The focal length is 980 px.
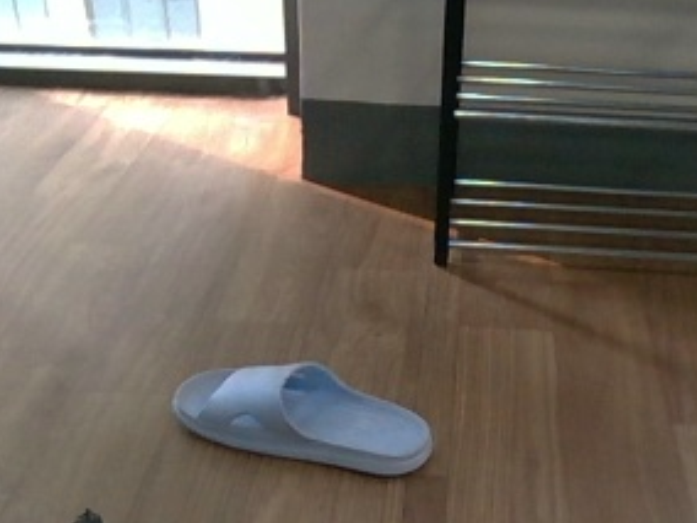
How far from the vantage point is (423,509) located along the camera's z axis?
0.81m

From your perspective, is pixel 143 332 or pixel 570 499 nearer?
pixel 570 499

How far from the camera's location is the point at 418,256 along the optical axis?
1206 mm

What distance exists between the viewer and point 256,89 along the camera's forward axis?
5.673 feet

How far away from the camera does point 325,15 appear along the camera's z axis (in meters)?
1.33

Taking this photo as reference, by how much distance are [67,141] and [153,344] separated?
658mm

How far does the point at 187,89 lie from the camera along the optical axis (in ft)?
5.79

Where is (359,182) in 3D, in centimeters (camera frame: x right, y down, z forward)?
(1.8, -11.0, 141.9)

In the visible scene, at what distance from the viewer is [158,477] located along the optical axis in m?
0.86

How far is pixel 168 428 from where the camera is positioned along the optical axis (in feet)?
3.00

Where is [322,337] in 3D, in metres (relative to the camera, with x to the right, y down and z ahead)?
(-0.026, 0.082, 1.045)

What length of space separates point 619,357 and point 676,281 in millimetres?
188

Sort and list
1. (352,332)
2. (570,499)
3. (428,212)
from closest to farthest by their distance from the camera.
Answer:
1. (570,499)
2. (352,332)
3. (428,212)

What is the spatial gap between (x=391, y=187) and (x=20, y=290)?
51.5cm

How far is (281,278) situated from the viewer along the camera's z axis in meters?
1.17

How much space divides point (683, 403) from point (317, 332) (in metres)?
0.39

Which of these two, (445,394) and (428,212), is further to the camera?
(428,212)

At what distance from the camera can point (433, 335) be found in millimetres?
1041

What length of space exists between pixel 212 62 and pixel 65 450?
3.368ft

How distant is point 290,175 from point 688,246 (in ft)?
1.86

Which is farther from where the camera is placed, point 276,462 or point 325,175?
point 325,175

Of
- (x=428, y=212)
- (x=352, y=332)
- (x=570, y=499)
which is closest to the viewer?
(x=570, y=499)

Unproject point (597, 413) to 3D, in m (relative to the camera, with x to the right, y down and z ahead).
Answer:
(0.237, 0.144, 0.909)
